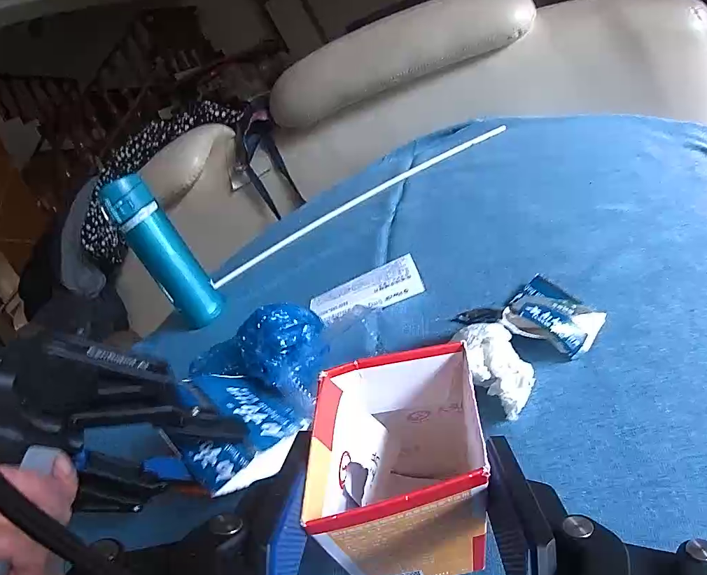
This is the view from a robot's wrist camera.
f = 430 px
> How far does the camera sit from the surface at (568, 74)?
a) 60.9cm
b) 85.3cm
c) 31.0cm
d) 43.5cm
a) 60.9cm
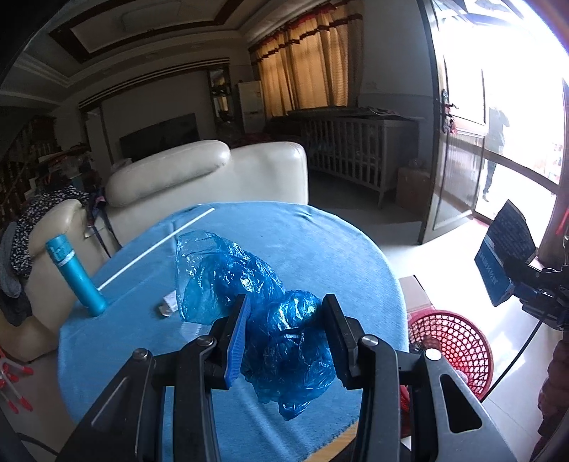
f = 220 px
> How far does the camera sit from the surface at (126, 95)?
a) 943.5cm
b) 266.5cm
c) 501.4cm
b) 266.5cm
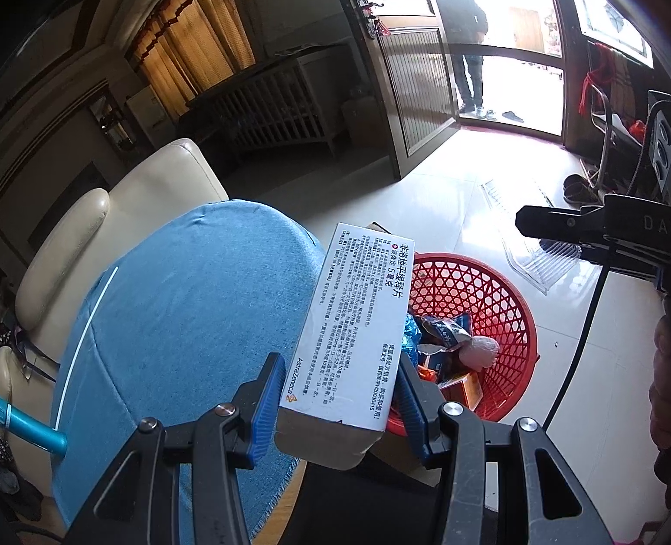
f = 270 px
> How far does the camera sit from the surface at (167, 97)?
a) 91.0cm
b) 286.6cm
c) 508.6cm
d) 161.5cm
b) 286.6cm
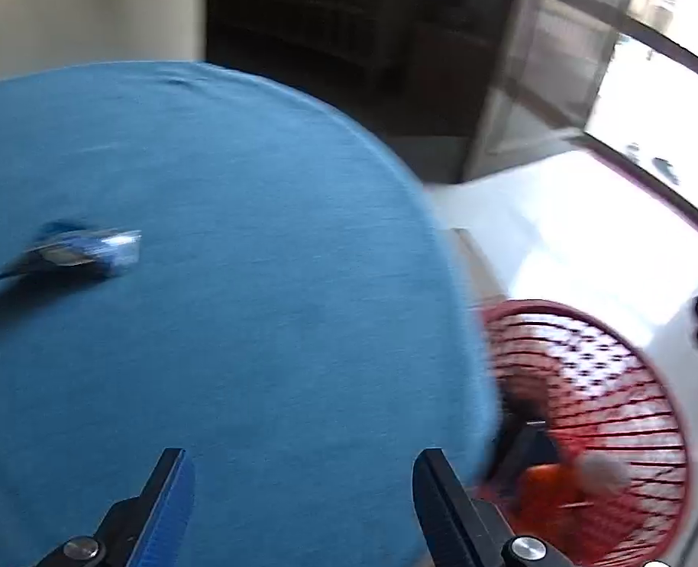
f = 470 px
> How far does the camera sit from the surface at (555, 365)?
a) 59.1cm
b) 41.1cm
b) 41.1cm
